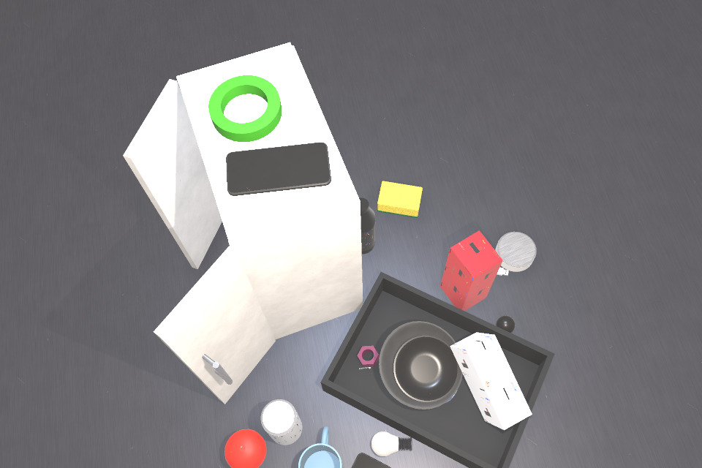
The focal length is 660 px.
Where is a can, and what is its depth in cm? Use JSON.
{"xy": [516, 251], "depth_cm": 143.6}
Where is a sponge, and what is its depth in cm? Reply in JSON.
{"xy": [399, 199], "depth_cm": 149.3}
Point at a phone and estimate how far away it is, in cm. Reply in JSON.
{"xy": [278, 169], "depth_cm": 103.1}
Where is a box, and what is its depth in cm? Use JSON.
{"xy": [470, 271], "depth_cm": 123.7}
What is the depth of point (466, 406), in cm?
132.6
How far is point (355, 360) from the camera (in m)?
1.373
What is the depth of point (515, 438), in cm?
122.8
